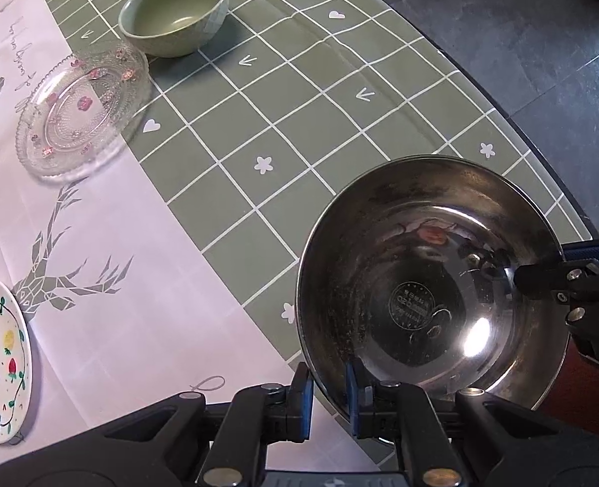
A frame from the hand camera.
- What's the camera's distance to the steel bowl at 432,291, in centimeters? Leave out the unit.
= 17.1
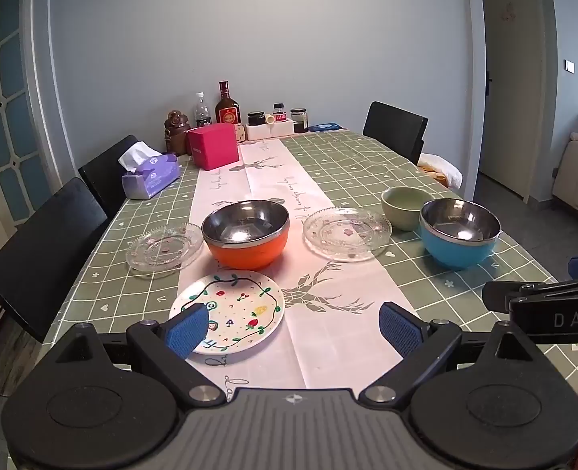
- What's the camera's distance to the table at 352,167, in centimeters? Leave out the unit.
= 79.1
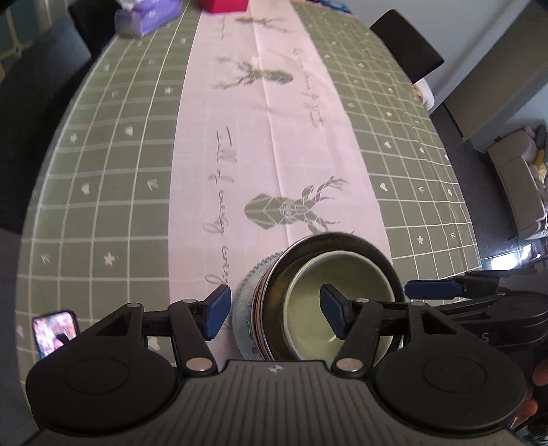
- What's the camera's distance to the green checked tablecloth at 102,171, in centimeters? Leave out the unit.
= 28.7
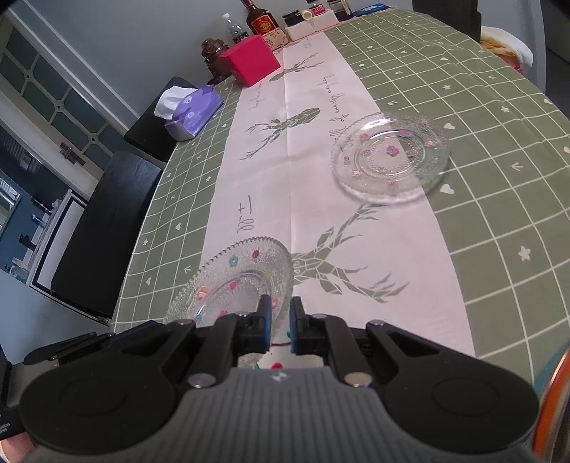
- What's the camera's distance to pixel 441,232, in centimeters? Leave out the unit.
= 22.0
